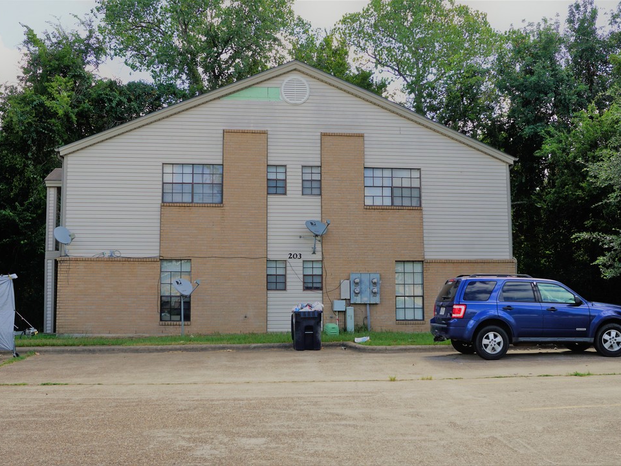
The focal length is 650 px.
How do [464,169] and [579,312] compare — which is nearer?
[579,312]

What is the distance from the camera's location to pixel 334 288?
2194 centimetres

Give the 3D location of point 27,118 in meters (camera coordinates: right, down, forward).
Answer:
(-13.14, -5.33, 30.08)

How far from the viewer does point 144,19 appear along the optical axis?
40219 mm

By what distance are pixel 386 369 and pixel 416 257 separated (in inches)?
394

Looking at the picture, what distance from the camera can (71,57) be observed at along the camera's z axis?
108 feet

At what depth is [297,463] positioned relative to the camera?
246 inches

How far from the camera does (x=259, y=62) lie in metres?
39.8

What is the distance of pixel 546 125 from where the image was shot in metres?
32.5

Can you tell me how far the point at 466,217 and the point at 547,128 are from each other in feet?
36.6

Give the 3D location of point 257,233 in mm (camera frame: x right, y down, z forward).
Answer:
(-1790, 33, 21734)

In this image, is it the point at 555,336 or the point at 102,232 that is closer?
the point at 555,336

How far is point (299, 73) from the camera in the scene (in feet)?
74.4

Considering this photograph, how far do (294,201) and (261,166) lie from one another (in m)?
1.63

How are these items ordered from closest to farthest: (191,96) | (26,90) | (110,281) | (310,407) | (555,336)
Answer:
1. (310,407)
2. (555,336)
3. (110,281)
4. (26,90)
5. (191,96)

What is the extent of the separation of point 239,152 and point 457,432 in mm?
15984

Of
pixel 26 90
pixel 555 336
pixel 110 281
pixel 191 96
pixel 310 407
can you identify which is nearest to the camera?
pixel 310 407

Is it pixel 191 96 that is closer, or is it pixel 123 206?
pixel 123 206

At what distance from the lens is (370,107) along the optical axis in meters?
22.9

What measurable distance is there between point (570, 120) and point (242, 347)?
74.3 feet

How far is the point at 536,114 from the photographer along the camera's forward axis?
32687 millimetres

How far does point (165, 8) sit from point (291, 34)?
816 centimetres

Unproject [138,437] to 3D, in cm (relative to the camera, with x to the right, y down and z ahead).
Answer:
(-193, 229, 726)
